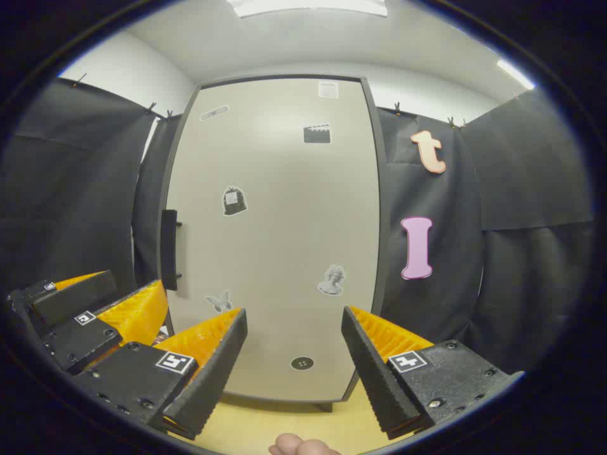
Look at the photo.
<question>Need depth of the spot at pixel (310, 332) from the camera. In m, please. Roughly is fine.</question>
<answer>0.29m</answer>
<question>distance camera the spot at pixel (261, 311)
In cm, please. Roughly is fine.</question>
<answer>30cm</answer>
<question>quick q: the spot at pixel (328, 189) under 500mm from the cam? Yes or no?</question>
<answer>Yes</answer>
